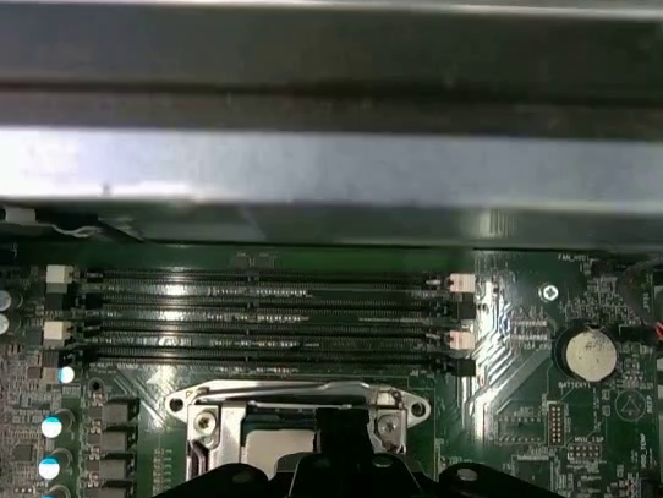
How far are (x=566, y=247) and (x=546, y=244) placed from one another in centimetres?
1.2

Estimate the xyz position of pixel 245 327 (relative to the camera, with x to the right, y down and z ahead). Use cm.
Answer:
(-3.4, 3.0, 18.8)

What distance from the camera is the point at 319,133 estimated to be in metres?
0.045

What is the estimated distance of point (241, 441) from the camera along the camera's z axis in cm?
18.1

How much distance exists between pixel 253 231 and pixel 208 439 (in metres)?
0.081

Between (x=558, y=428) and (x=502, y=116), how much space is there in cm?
18.5

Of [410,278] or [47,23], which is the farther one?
[410,278]

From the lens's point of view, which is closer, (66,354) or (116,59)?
(116,59)

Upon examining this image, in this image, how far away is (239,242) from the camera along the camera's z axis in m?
0.192

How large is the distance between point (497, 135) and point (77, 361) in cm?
18.1

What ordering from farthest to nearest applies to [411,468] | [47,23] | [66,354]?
[66,354] → [411,468] → [47,23]

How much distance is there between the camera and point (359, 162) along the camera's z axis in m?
0.045

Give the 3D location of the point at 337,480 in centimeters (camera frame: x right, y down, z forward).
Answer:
(0.1, 4.9, 10.3)

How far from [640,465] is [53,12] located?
0.237 metres

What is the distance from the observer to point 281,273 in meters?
0.190

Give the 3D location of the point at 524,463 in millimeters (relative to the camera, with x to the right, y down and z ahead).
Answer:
(75, 84, 192)

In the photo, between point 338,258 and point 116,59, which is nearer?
point 116,59

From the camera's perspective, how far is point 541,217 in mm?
47

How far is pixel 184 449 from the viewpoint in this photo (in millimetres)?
184

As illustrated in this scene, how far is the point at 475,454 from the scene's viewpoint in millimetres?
191

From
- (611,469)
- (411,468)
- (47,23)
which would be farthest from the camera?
(611,469)

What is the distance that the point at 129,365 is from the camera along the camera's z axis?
0.609 feet

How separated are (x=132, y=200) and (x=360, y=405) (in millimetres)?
154
